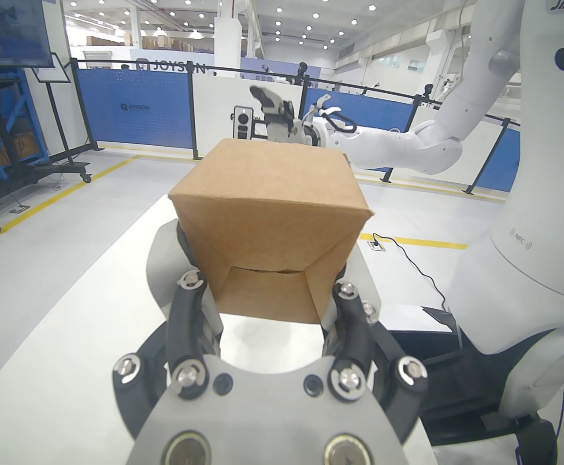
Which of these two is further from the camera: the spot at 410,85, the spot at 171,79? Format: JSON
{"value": "spot at 410,85"}
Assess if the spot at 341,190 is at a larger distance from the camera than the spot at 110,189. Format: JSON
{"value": false}
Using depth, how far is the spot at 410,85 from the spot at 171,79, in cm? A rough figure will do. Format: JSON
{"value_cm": 456}
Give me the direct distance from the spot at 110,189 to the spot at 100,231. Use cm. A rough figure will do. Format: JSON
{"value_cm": 78}
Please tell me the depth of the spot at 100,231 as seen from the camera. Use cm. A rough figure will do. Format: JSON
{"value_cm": 149}
